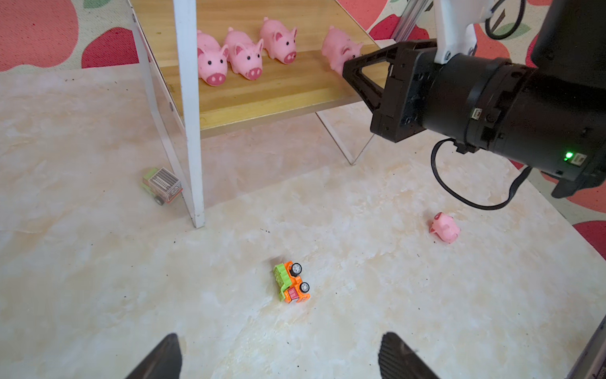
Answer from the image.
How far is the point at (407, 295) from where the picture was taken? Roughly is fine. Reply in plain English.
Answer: Roughly 0.39 meters.
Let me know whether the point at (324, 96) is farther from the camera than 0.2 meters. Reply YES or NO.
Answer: YES
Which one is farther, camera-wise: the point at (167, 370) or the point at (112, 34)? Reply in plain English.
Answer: Probably the point at (112, 34).
